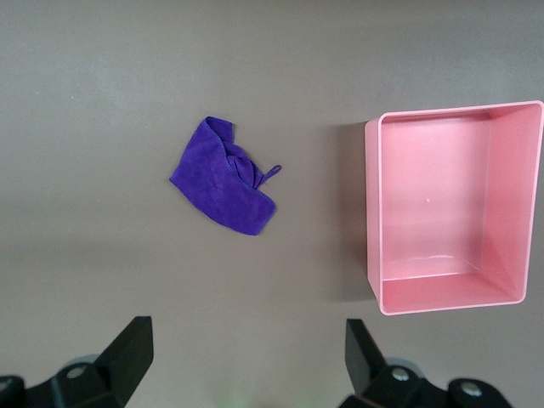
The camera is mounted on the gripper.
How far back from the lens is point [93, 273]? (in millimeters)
618mm
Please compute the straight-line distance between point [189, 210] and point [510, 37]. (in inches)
24.3in
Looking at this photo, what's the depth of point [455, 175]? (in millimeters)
587mm
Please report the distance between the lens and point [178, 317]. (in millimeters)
643mm
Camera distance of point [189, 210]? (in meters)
0.596m
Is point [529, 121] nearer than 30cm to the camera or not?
nope
